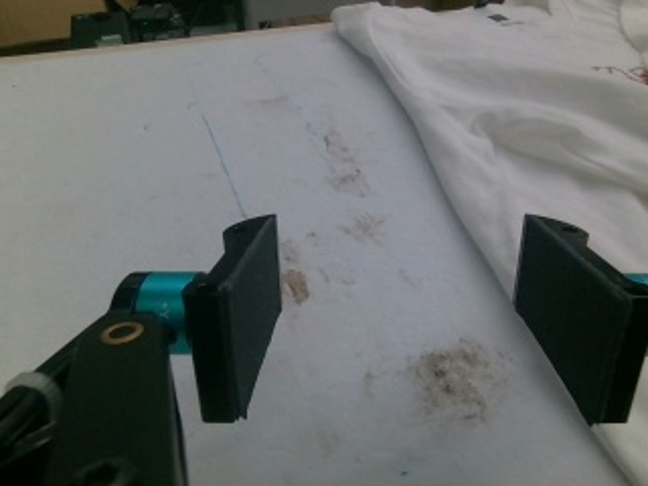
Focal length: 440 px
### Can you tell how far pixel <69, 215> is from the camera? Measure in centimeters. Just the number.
20.1

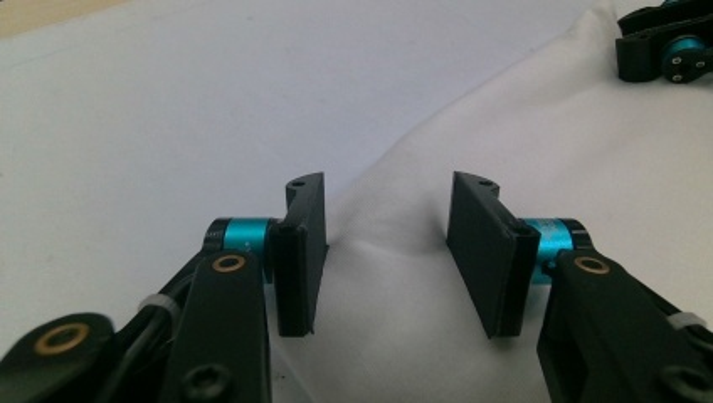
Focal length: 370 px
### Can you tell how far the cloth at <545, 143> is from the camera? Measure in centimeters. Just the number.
16.2

